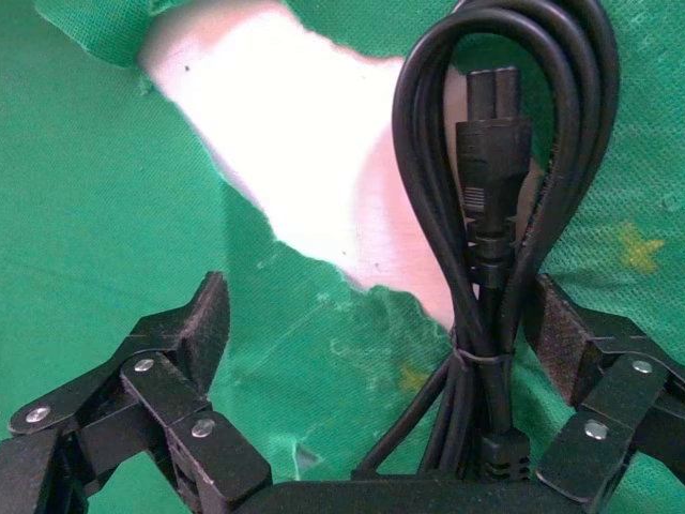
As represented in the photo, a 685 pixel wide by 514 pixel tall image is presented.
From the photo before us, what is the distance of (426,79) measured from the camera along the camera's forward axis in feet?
0.442

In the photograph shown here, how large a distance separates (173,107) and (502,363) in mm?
158

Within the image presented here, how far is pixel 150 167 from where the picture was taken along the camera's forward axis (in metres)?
0.203

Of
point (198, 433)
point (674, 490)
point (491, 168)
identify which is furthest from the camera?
point (674, 490)

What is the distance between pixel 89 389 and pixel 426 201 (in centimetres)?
10.2

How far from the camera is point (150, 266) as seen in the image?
22.4 cm

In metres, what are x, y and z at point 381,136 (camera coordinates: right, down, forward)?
(0.014, -0.042, 0.161)

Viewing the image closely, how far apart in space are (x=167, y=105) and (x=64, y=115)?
0.195 feet

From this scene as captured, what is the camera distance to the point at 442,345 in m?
0.182

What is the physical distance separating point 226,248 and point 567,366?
14.0 cm

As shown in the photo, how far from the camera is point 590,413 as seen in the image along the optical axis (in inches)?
3.43

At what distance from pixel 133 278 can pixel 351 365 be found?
11.7 cm

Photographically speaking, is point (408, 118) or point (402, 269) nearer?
point (408, 118)

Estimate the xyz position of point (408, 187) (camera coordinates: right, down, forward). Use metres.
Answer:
(0.021, -0.022, 0.146)

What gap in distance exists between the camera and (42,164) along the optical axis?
0.228 metres

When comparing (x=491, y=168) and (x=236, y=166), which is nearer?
(x=491, y=168)

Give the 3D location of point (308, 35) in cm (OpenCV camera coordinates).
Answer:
(-1.1, -7.5, 15.8)

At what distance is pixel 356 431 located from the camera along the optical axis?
0.702ft

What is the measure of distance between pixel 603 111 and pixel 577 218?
36 millimetres

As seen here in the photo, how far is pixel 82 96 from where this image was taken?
0.670ft

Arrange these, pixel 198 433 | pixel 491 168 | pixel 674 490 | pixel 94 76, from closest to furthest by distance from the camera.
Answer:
pixel 198 433
pixel 491 168
pixel 674 490
pixel 94 76

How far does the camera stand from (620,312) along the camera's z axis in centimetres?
15.2

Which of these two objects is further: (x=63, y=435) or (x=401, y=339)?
(x=401, y=339)
